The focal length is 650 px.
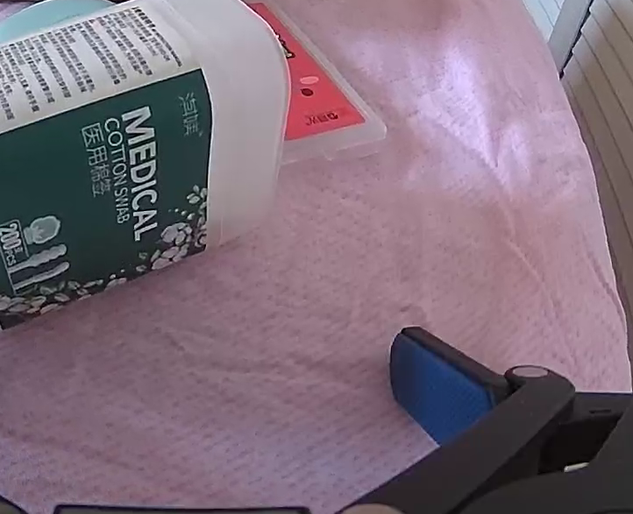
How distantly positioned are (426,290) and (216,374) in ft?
0.197

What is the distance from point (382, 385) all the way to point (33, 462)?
8.1cm

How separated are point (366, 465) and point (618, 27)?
1.683 ft

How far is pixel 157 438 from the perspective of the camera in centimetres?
13.7

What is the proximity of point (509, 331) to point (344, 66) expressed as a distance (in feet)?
0.391

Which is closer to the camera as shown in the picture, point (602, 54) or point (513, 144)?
point (513, 144)

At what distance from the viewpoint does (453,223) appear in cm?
19.0

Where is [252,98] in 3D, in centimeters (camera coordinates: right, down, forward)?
(-1.3, -3.4, 13.5)

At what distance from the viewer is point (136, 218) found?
0.139m

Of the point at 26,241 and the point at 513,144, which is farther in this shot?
the point at 513,144

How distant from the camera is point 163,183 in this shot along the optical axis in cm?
13.7

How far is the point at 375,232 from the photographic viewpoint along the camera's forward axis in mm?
185

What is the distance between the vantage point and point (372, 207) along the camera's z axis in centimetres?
19.2

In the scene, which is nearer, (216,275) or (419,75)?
(216,275)

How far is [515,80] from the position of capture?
0.792ft

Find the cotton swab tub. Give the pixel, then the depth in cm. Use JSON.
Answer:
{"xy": [88, 156], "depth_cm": 12.0}

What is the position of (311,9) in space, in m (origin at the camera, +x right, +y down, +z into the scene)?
(0.000, -0.102, 0.257)

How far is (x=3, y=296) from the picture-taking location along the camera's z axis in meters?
0.131
